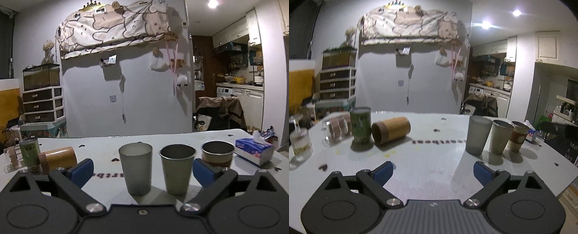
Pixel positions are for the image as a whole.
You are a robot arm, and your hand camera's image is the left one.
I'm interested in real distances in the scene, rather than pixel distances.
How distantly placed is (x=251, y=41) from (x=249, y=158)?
2049mm

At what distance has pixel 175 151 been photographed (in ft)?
1.260

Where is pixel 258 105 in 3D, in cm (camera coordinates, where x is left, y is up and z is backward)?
(-147.8, 15.1, -179.2)

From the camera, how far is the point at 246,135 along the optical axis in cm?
65.1

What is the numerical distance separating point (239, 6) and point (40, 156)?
239.9 centimetres

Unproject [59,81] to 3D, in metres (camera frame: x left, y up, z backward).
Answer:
(0.746, 0.317, -1.299)

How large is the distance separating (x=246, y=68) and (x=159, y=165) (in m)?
3.011

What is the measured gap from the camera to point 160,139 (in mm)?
706

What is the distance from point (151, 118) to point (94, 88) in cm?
53.1

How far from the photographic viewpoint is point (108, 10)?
1.169 m

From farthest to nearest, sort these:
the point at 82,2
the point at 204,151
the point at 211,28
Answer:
1. the point at 211,28
2. the point at 82,2
3. the point at 204,151

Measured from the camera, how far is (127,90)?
1333 millimetres

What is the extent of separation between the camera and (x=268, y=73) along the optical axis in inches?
58.59

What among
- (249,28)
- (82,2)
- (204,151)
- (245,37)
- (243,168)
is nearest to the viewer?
(204,151)

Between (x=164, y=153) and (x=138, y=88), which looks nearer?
(x=164, y=153)

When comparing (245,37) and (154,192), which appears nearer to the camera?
(154,192)

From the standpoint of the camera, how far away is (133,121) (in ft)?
4.529

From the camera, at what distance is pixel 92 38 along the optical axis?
3.956 ft

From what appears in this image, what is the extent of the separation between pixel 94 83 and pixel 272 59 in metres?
1.881

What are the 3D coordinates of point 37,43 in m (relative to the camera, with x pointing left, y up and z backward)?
(1.037, 0.715, -1.248)

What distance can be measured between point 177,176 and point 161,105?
3.419 feet

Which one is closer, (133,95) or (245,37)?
(133,95)

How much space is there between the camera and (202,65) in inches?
127.68
